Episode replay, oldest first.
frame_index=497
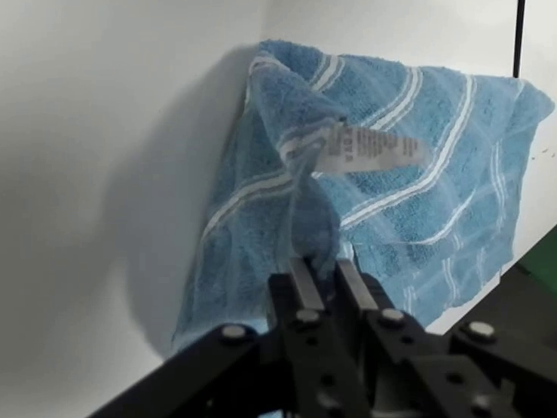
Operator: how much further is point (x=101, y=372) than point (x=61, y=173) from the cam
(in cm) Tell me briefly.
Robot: Estimated 9 centimetres.
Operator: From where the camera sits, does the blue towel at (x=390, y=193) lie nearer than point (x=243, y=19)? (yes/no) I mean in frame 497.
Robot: no
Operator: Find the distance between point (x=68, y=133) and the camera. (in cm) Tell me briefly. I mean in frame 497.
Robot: 23 centimetres, roughly.
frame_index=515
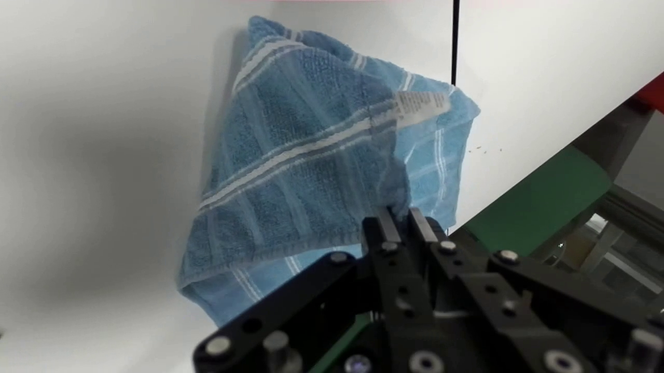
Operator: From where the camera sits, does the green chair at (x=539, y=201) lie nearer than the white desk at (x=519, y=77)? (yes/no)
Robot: no
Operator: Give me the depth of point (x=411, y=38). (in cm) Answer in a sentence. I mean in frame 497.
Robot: I'd estimate 35 centimetres.
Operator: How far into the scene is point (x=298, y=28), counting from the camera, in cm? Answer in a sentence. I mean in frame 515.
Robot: I'd estimate 27 centimetres.
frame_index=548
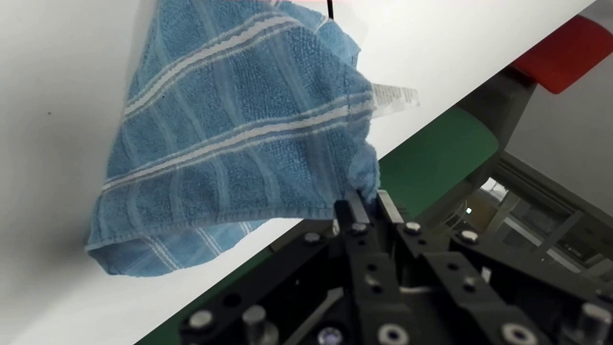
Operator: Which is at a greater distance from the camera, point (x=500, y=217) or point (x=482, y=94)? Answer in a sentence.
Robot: Point (x=500, y=217) is farther.
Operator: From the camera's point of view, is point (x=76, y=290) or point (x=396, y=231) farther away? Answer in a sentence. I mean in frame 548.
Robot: It would be point (x=76, y=290).
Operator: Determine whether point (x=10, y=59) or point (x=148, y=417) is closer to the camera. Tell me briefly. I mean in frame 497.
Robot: Closer: point (x=148, y=417)
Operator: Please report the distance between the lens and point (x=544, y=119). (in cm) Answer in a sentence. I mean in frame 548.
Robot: Point (x=544, y=119) sits about 233 centimetres away.
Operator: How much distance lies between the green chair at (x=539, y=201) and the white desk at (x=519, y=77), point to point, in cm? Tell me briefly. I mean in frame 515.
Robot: 75 centimetres
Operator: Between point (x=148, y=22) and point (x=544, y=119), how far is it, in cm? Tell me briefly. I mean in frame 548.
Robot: Looks like 278 centimetres.
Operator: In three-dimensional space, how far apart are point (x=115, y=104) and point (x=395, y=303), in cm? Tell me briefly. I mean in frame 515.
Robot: Roughly 22 centimetres.
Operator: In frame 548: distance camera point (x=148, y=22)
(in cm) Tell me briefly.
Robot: Estimated at 27 centimetres.
